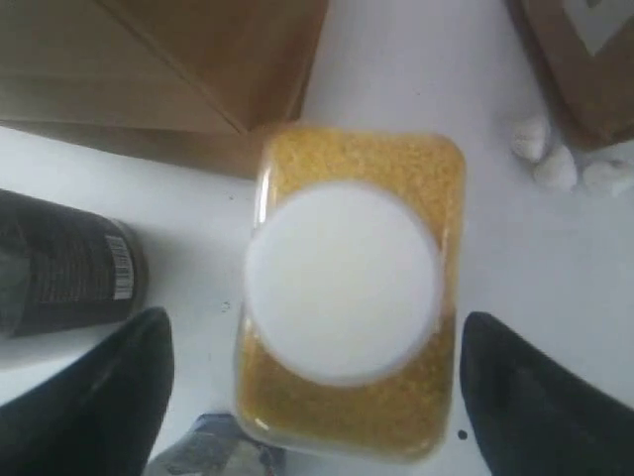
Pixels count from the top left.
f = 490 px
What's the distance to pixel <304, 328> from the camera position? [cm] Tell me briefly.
9.2 cm or so.

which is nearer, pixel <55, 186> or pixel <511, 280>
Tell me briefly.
Looks like pixel <511, 280>.

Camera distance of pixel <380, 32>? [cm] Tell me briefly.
Looks like 26.6 cm.

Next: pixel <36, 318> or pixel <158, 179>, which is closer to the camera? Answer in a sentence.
The nearer one is pixel <36, 318>.

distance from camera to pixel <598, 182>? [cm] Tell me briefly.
Approximately 23.7 cm.

